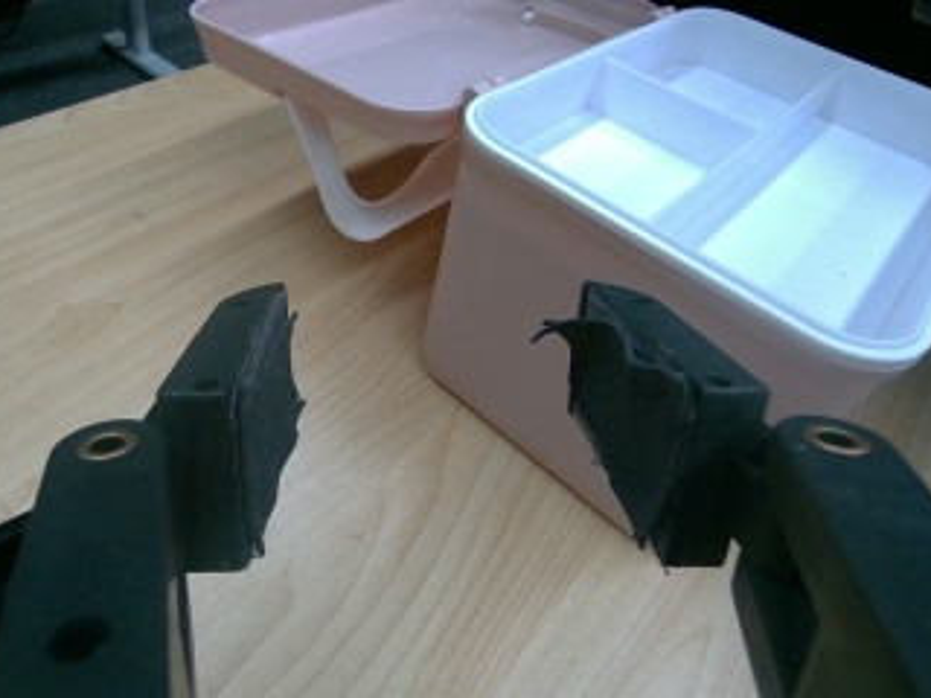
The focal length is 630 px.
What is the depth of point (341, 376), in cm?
30.4
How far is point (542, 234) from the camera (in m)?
0.214
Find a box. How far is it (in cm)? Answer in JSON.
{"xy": [699, 138], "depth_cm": 26.3}
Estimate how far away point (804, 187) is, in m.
0.270
